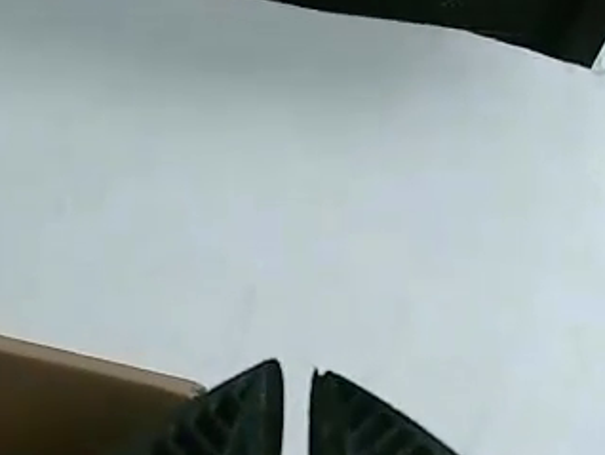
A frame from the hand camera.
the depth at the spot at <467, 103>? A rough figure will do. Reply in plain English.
Its depth is about 37 cm.
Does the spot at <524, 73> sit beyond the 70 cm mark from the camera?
Nope
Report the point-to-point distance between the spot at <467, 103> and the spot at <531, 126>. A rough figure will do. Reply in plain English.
It comes to 3 cm.
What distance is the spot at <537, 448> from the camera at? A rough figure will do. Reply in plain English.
I'd say 24 cm.
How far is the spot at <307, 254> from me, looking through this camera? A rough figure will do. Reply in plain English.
The depth is 28 cm.
